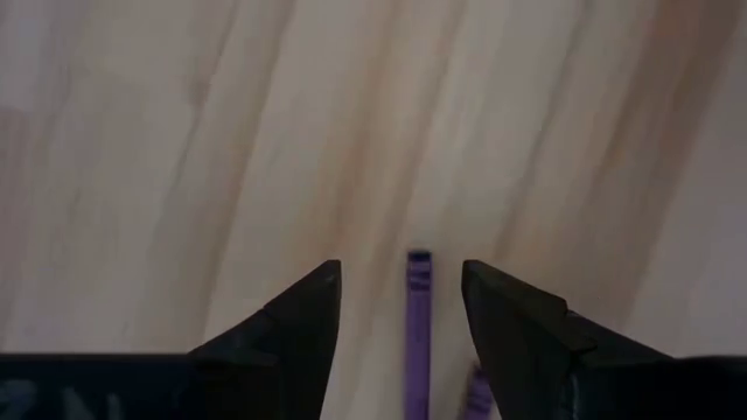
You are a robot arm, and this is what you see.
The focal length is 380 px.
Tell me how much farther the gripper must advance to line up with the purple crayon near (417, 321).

0.4 inches

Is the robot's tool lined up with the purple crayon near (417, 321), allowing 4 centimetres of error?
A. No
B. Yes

B. Yes

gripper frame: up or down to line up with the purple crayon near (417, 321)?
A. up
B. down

B. down

